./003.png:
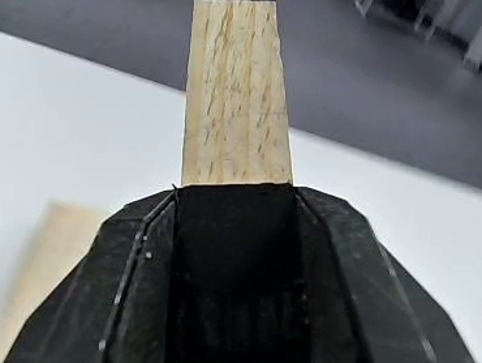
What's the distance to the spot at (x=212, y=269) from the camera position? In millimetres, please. 88
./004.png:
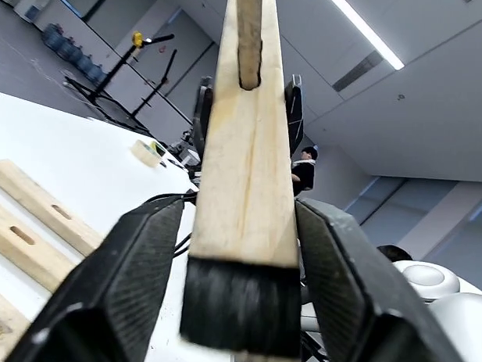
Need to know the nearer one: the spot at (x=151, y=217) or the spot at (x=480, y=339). spot at (x=151, y=217)
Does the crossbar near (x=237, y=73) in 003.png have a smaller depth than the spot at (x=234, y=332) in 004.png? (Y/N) N.
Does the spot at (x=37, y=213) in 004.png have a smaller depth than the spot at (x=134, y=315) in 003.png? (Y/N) N.
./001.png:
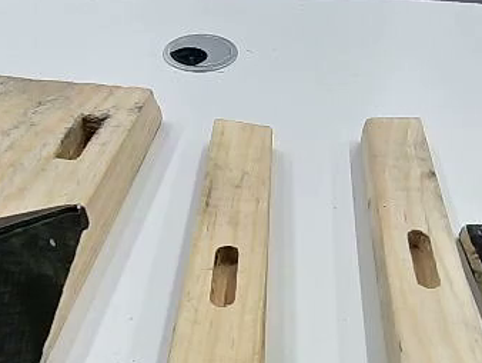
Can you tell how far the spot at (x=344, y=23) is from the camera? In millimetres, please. 399
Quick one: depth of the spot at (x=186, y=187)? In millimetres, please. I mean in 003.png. 96
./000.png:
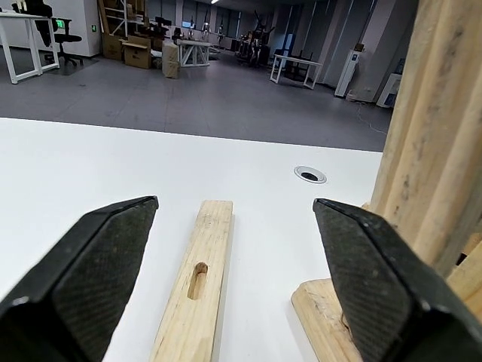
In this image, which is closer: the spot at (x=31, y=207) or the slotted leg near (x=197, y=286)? slotted leg near (x=197, y=286)
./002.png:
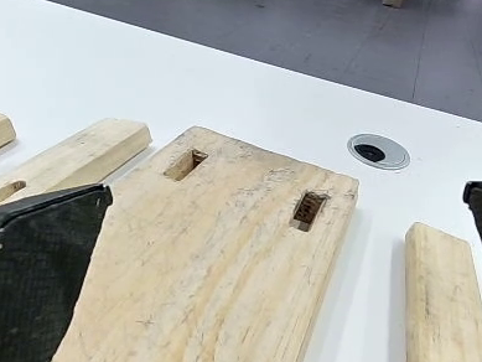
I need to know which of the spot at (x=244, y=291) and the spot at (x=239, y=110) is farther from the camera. spot at (x=239, y=110)
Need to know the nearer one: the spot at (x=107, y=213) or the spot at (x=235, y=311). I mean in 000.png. spot at (x=107, y=213)
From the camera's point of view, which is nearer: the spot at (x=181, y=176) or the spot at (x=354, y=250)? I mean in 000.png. spot at (x=354, y=250)
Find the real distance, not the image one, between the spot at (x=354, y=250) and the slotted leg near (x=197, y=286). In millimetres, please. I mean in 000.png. 149
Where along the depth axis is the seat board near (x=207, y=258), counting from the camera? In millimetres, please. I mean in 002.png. 201
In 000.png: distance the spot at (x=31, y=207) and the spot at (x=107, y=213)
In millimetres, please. 236
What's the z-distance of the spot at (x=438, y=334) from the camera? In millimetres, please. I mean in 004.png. 42
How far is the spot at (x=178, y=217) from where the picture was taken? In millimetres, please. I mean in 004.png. 95
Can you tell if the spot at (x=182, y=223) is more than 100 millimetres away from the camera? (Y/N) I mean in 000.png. Y.
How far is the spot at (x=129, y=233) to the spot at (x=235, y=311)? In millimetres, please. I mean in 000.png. 137
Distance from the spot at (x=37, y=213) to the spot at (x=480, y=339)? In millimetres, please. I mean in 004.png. 510
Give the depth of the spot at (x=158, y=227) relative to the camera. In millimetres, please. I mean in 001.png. 237
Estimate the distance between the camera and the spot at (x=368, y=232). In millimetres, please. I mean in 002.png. 260
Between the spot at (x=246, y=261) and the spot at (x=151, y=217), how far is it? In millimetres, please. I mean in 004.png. 37
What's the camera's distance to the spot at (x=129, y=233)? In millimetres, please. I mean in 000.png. 78
